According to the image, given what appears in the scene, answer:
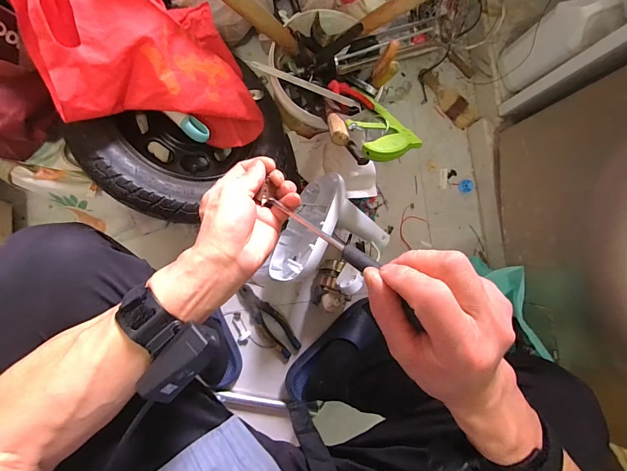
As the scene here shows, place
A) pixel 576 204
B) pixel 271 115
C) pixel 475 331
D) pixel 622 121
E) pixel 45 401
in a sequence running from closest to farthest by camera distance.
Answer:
pixel 475 331 → pixel 45 401 → pixel 622 121 → pixel 576 204 → pixel 271 115

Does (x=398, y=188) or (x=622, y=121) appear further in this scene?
(x=398, y=188)

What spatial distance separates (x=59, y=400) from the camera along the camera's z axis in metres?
0.267

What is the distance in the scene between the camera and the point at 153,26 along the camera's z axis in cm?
47.6

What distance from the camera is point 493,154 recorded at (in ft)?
2.610

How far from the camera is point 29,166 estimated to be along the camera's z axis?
22.84 inches

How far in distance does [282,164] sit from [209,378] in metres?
0.473

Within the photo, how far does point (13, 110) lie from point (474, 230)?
942mm

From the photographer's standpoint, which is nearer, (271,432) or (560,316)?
(560,316)

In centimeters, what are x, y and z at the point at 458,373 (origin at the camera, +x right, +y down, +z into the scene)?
(8.6, 8.1, 20.2)

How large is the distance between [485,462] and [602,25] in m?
0.777

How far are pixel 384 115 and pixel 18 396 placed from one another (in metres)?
0.605

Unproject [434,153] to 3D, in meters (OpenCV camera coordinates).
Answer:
(0.295, -0.202, 0.822)

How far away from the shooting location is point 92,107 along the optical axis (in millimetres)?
474

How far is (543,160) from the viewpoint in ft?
2.070

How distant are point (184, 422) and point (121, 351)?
0.153 meters

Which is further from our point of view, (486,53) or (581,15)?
(486,53)

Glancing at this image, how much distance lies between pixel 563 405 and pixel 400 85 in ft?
2.451

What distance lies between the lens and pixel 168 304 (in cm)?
29.9

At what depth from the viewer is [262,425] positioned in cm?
74.2

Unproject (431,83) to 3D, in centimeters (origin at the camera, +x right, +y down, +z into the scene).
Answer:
(30.0, -38.8, 85.3)

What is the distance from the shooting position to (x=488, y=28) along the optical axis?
0.833 meters

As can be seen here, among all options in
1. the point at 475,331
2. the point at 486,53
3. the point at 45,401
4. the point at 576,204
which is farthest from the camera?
the point at 486,53
